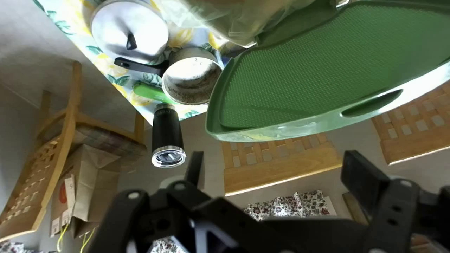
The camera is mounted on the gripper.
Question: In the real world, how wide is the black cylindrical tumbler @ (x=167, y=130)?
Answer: 0.082 m.

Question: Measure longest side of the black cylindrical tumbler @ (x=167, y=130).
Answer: 0.186 m.

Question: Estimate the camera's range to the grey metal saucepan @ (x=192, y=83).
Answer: 0.731 m.

